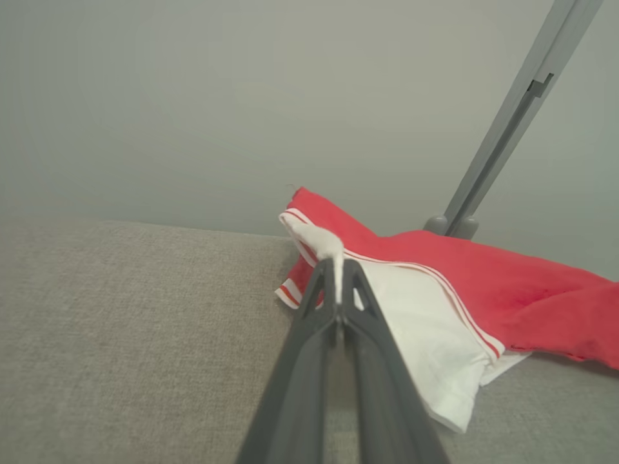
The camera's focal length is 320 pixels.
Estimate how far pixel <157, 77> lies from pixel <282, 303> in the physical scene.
29.3 cm.

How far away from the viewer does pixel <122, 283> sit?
20.7 cm.

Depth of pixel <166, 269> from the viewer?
22.2 cm.

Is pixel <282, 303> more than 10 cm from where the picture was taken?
Yep.

